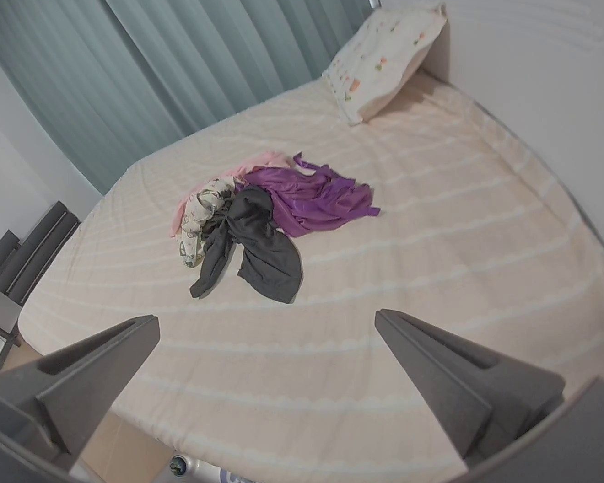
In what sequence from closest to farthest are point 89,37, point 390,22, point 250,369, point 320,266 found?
1. point 250,369
2. point 320,266
3. point 390,22
4. point 89,37

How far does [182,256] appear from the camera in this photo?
1.818ft

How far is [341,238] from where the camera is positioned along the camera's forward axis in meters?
0.437

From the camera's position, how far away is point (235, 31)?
1089 mm

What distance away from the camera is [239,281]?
1.500 ft

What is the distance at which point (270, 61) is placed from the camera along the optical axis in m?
1.266

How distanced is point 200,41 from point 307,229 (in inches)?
62.16

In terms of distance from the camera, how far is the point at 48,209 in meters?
1.706

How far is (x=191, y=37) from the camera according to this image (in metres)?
1.083

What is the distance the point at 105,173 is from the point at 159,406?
9.335 feet

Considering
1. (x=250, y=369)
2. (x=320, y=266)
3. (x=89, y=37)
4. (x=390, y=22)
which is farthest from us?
(x=89, y=37)

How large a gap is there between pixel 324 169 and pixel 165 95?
5.572ft

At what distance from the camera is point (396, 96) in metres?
0.658

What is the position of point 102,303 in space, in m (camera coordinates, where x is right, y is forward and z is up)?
(-0.585, 0.561, -0.215)

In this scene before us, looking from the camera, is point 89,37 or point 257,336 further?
point 89,37

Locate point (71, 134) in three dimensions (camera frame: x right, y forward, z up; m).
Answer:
(-2.440, 1.608, 1.056)

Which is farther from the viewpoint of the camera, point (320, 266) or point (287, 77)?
point (287, 77)

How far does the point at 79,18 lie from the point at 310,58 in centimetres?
187.1

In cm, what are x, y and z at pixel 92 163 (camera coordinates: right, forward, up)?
(-236.8, 194.2, 80.6)

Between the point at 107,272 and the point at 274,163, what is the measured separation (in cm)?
68.9

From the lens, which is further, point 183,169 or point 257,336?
point 183,169

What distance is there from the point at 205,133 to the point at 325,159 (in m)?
1.005

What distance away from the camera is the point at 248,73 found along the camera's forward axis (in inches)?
52.10
